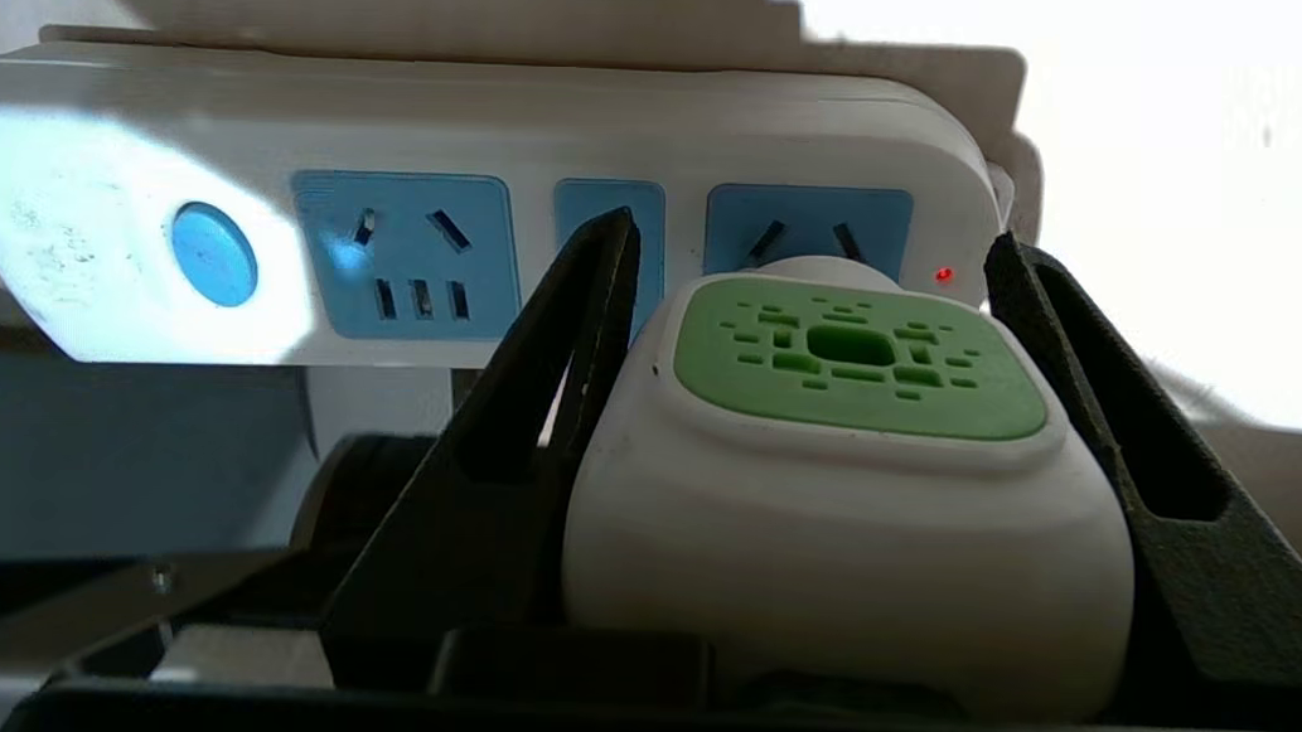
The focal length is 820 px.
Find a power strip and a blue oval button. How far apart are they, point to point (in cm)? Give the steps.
Power strip: at (247, 207), depth ~ 14.2 cm
Blue oval button: at (213, 251), depth ~ 14.6 cm
Gap in the image plane ~ 1.1 cm
Depth gap = 14.6 - 14.2 = 0.4 cm
Distance = sqrt(gap in the image plane**2 + depth gap**2) = sqrt(1.1**2 + 0.4**2) = 1.2 cm
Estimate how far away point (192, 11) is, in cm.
15.6
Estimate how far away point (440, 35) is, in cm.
16.0
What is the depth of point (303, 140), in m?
0.136
